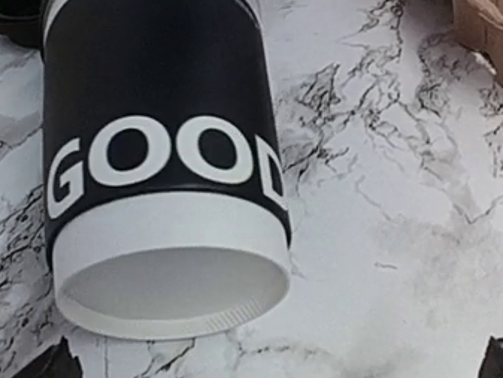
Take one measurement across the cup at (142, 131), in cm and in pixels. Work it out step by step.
Real span ≈ 6.5 cm
Endpoints: (43, 145), (272, 115)
Span in the image = √((272 − 43)² + (145 − 115)²) = 231 px
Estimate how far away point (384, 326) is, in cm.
14.9
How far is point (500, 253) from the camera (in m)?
0.171
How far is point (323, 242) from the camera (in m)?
0.174
